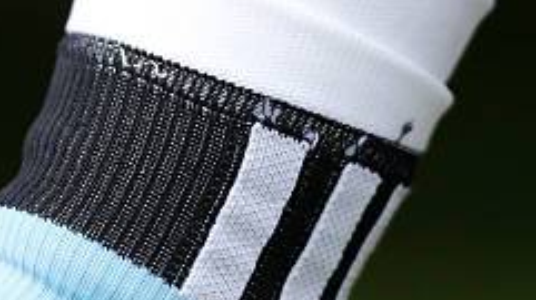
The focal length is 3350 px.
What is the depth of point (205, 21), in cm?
83.2
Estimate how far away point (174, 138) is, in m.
0.84
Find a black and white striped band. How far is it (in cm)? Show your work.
Position in the image: (210, 185)
Opposite edges: (36, 118), (370, 247)
Size in the image = sqrt((370 - 36)^2 + (247 - 118)^2) = 358 px
Actual size: about 8.9 cm
Distance = focal length * actual size / size in the image = 3350 * 8.9 / 358 = 83.3 cm
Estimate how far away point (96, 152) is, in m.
0.84
